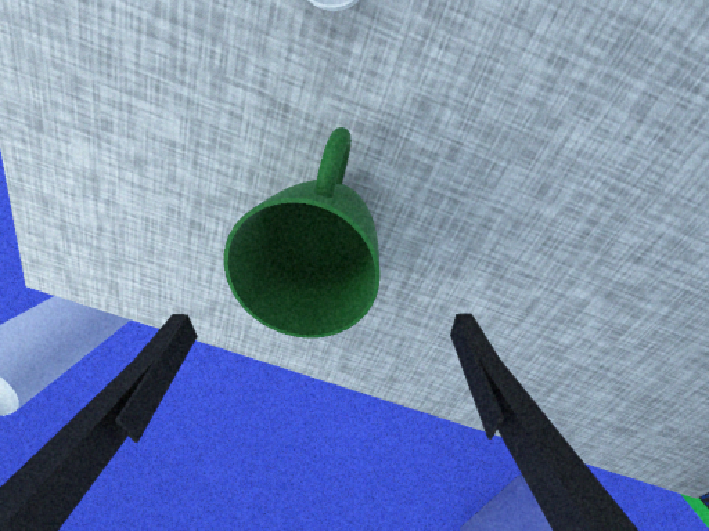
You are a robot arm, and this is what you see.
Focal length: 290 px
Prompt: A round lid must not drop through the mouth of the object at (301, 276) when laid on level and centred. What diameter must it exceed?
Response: 7.8 cm.

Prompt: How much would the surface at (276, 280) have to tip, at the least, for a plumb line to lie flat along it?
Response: 3 deg.

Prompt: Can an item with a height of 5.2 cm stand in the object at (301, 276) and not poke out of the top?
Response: Yes.

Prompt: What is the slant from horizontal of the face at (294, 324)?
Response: 90 deg.

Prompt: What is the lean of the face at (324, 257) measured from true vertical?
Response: 90 deg.

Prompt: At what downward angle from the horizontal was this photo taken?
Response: 64 deg.

